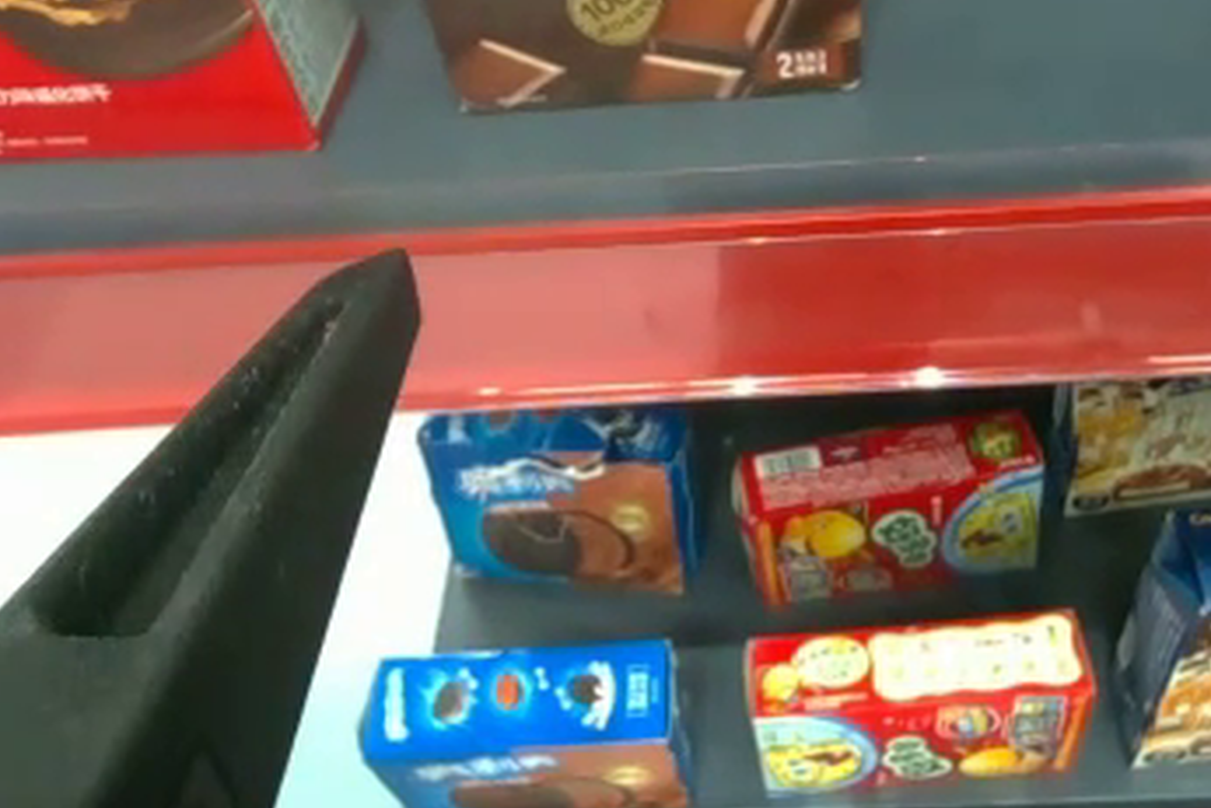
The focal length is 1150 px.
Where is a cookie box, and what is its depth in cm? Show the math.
Location: (509, 736)
Opposite edges: (365, 749), (676, 726)
Size in pixels = √((676 - 365)² + (749 - 726)²) = 312 px
Real size ≈ 12.4 cm
Depth = focal length · real size / size in pixels = 1150 · 12.4 / 312 = 45.7 cm
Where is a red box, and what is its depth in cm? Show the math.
Location: (915, 704)
Opposite edges: (754, 719), (1093, 688)
Size in pixels = √((1093 - 754)² + (719 - 688)²) = 340 px
Real size ≈ 13.6 cm
Depth = focal length · real size / size in pixels = 1150 · 13.6 / 340 = 46.0 cm
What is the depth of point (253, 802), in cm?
8.7
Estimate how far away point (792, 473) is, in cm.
51.7
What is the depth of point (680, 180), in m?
0.223
